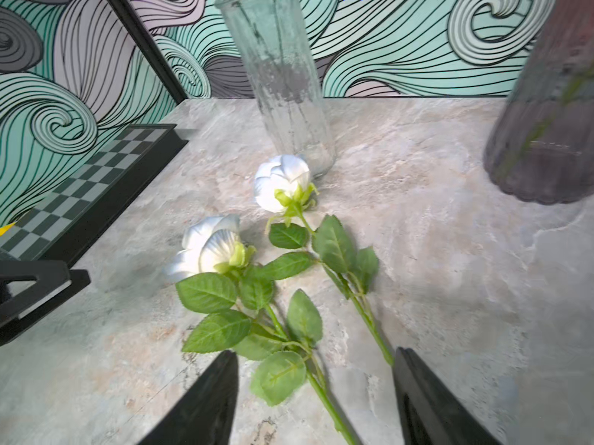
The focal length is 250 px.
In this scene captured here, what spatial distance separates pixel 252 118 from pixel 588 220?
0.47m

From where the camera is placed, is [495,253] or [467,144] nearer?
[495,253]

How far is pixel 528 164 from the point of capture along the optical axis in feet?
0.70

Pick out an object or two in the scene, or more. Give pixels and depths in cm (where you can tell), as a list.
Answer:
- clear vase [286, 84]
- grey marble table [451, 239]: 23.1 cm

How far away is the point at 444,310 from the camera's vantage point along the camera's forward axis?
0.659 ft

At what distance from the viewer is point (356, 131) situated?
36.3cm

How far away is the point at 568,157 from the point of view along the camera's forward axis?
0.19m

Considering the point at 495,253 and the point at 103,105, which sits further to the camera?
the point at 103,105

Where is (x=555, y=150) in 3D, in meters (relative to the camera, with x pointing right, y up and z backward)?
(0.217, 0.056, -0.195)

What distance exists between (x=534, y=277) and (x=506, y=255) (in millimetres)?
24

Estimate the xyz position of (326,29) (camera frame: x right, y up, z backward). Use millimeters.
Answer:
(53, 308, -422)

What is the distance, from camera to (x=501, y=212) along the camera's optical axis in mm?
230

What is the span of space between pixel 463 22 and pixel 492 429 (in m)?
0.44

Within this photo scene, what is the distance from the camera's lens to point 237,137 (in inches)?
17.87

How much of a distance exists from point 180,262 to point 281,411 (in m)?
0.16

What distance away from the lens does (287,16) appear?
0.733 feet

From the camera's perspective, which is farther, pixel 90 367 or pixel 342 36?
pixel 342 36

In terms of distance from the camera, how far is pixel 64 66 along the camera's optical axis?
0.56 metres
